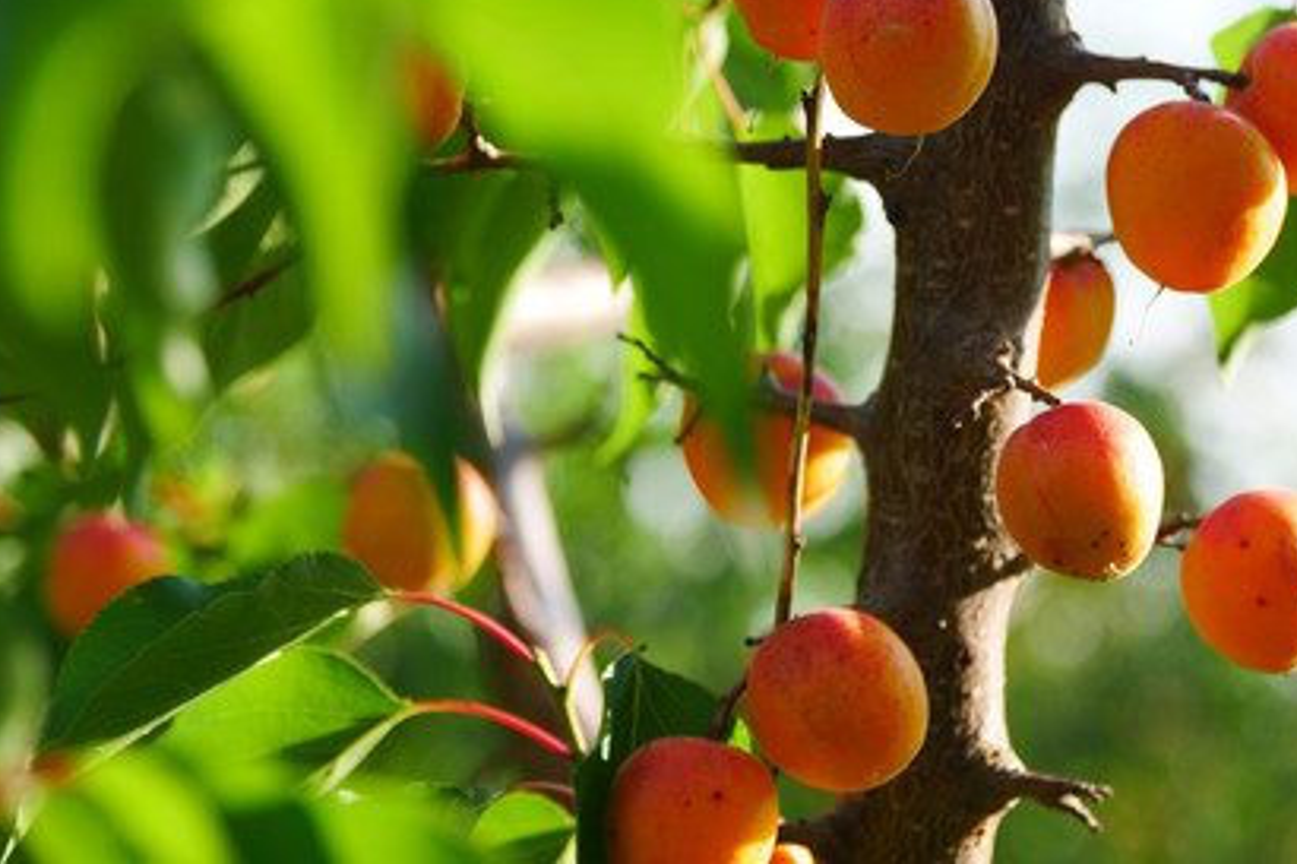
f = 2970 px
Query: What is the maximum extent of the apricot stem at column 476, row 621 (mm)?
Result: 39 mm
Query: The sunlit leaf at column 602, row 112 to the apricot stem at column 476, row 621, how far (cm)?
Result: 37.8 cm
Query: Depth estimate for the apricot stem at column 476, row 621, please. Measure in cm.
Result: 76.0 cm
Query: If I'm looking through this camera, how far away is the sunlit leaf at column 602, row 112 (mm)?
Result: 401 mm
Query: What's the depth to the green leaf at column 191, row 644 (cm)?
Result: 67.3 cm
